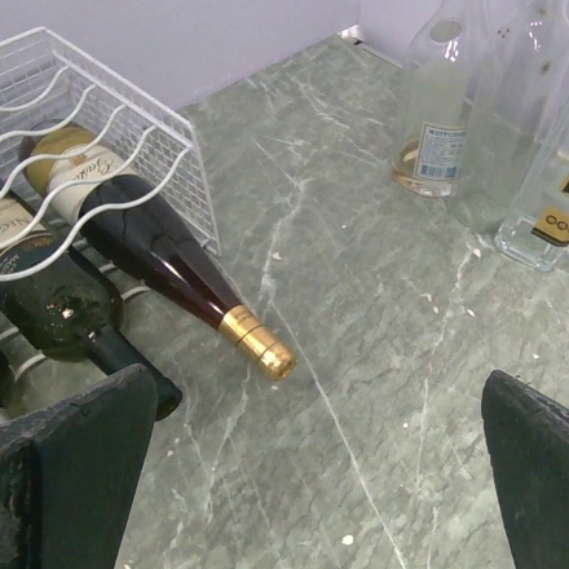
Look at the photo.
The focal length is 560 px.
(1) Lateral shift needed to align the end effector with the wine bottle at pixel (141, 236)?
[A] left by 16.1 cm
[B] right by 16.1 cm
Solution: A
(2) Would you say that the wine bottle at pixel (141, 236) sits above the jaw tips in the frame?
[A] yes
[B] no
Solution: A
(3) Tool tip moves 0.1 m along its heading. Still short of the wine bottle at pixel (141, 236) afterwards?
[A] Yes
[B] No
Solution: A
